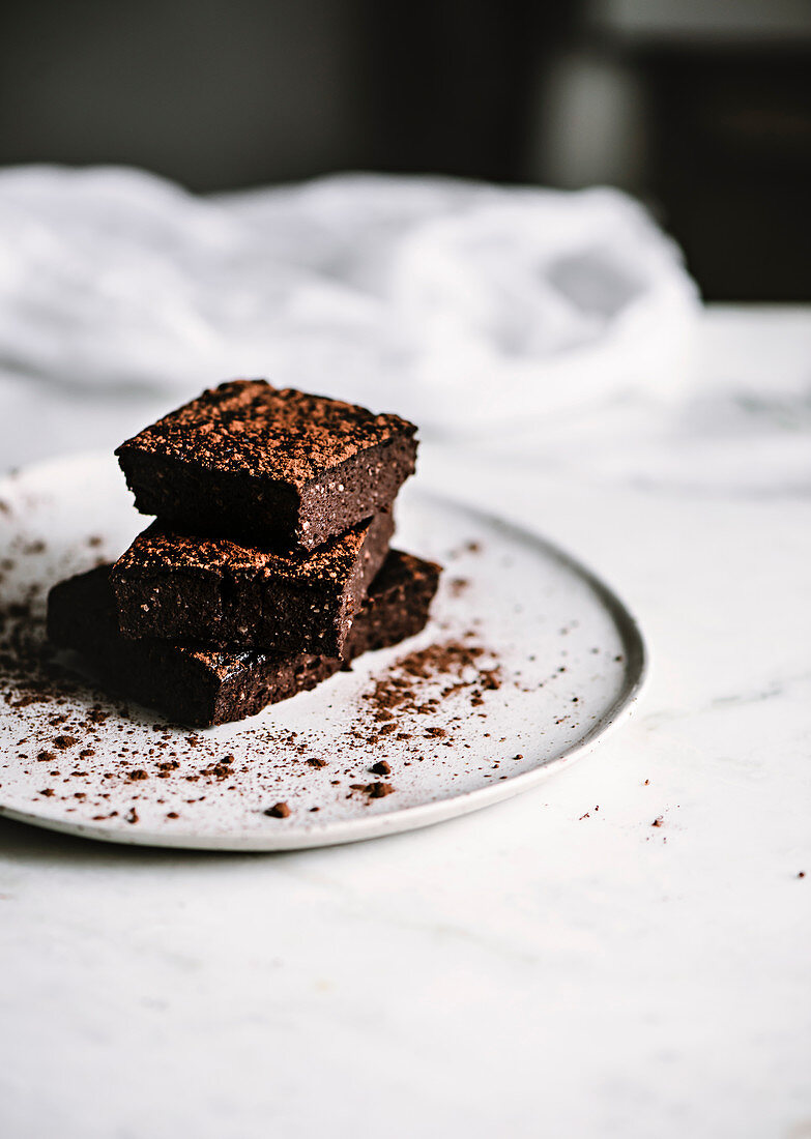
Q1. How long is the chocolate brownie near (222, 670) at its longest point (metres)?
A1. 0.09 metres.

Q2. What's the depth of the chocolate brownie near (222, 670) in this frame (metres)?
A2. 0.42 metres.

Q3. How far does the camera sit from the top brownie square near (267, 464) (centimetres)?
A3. 43 centimetres.

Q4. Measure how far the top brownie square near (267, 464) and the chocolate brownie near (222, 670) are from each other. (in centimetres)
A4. 5 centimetres.

